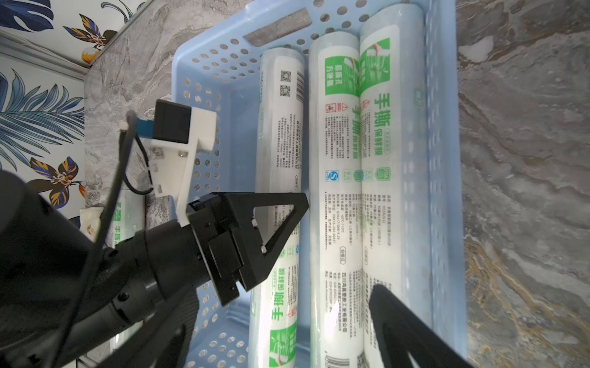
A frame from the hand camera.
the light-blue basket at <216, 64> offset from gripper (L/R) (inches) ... 3.4 to the left
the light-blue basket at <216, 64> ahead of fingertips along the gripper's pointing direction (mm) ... 220
